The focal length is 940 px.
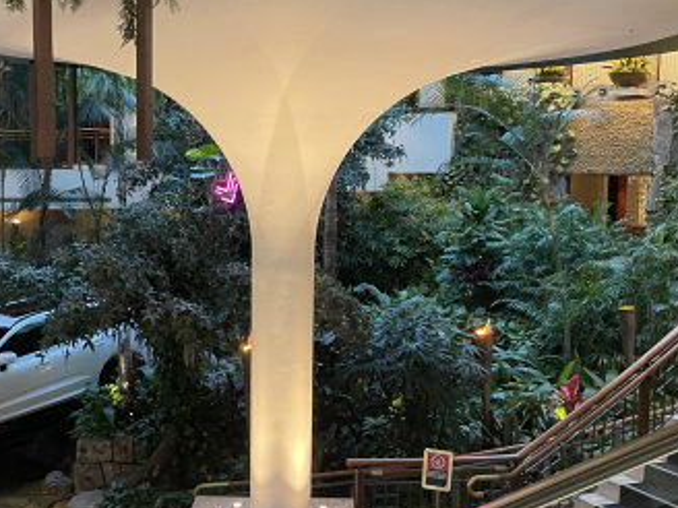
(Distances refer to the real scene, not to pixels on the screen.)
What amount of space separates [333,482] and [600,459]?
688cm

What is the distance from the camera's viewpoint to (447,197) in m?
18.2

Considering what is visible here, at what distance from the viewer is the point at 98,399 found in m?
10.5

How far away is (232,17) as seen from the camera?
5.71 meters

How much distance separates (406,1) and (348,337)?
4215 millimetres

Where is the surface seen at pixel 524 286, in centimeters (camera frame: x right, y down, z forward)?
(285, 50, 1494)

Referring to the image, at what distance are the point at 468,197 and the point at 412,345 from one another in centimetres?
777

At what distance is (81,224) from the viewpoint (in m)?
22.9

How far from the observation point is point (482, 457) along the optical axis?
7782 mm

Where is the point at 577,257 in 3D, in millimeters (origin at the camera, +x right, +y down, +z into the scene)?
(3687, 48, 15074)

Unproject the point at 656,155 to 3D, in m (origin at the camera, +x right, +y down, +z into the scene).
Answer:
(5.72, -1.78, 17.72)

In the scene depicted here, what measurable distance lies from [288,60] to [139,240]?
12.2 ft

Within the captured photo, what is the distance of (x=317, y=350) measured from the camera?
31.8 feet

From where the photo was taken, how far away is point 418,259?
15.7 metres

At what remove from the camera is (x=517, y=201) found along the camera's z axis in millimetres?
17161

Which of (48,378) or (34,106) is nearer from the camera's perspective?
(34,106)

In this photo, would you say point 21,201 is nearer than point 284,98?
No

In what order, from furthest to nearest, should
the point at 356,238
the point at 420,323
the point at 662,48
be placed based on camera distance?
the point at 356,238 > the point at 420,323 > the point at 662,48

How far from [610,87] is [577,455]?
35.4ft

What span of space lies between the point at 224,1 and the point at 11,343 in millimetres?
6813

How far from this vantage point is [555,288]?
44.4 ft

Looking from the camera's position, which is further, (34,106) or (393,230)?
(393,230)

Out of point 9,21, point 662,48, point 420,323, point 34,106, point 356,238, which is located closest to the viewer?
point 34,106
